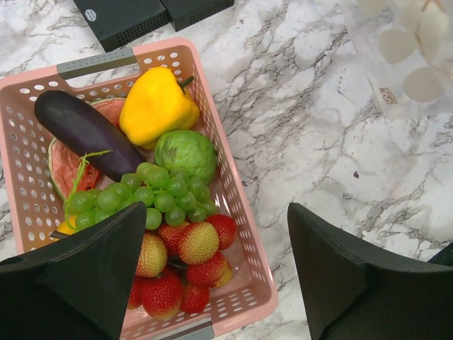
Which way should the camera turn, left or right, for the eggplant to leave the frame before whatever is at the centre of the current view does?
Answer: Right.
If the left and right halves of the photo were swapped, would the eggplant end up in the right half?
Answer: Yes.
